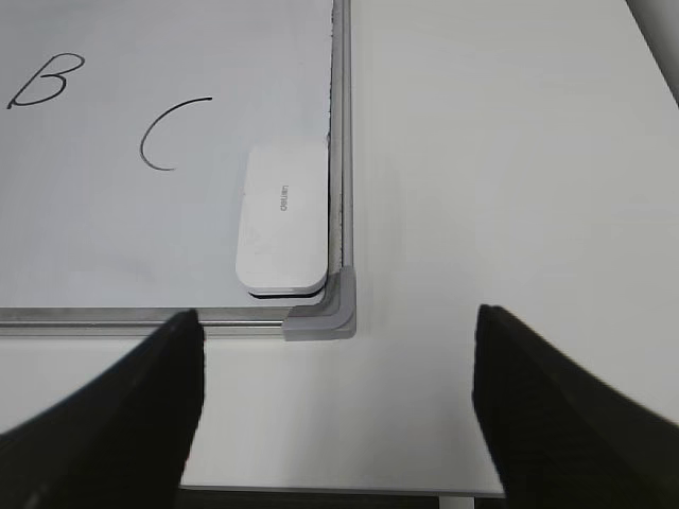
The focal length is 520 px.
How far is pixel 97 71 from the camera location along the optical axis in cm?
50.2

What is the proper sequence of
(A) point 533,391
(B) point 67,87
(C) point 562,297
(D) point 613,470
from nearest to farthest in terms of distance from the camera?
(D) point 613,470 → (A) point 533,391 → (C) point 562,297 → (B) point 67,87

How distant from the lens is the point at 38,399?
0.33m

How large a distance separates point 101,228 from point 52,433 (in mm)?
351

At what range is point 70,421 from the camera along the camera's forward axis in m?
0.07

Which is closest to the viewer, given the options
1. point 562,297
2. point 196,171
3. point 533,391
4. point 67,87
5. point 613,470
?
point 613,470

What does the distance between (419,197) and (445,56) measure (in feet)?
0.59

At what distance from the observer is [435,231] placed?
390 mm

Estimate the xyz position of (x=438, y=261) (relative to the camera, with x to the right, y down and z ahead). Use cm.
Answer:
(7.0, 1.9, 37.5)

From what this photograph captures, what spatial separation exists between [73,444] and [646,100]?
1.695 ft

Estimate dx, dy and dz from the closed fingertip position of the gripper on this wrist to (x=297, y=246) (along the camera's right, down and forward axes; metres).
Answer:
(-0.028, -0.018, 0.222)

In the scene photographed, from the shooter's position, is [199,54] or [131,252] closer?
[131,252]

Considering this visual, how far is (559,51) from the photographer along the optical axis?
0.51 meters

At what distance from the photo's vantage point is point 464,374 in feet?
1.07

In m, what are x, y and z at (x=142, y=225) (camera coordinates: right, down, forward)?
(-0.150, -0.007, 0.393)

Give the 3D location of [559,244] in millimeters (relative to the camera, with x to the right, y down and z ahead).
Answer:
(157, 7, 377)

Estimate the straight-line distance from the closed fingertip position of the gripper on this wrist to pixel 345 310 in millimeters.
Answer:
218

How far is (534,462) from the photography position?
0.299 ft

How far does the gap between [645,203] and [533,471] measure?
36.7 centimetres

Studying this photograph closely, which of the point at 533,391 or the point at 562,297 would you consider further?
the point at 562,297

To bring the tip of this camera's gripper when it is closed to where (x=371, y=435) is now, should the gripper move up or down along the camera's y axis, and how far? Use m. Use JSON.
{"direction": "down", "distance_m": 0.093}

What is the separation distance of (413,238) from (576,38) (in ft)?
0.97

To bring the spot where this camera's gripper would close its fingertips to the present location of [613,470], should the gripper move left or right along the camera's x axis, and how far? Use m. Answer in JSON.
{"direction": "right", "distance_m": 0.035}

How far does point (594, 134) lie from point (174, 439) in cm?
43.6

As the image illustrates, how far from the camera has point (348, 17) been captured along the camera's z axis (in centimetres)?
54.4

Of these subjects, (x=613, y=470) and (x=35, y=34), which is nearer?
(x=613, y=470)

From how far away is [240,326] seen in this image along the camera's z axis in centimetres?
33.8
